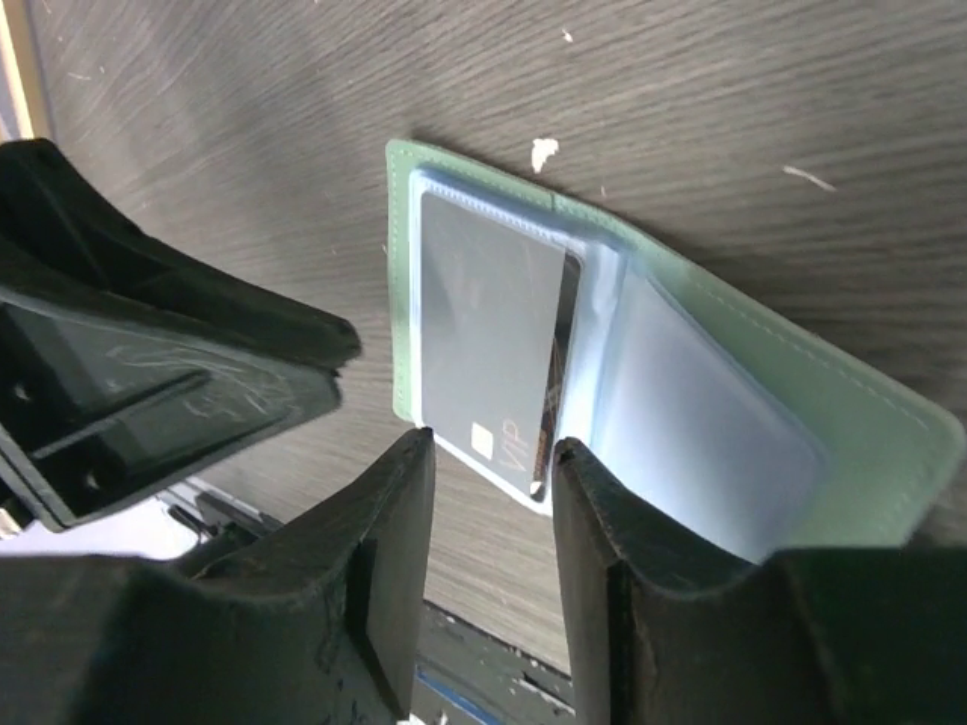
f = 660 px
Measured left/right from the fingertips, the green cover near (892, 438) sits 3 in to the right.
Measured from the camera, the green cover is 5 in away.
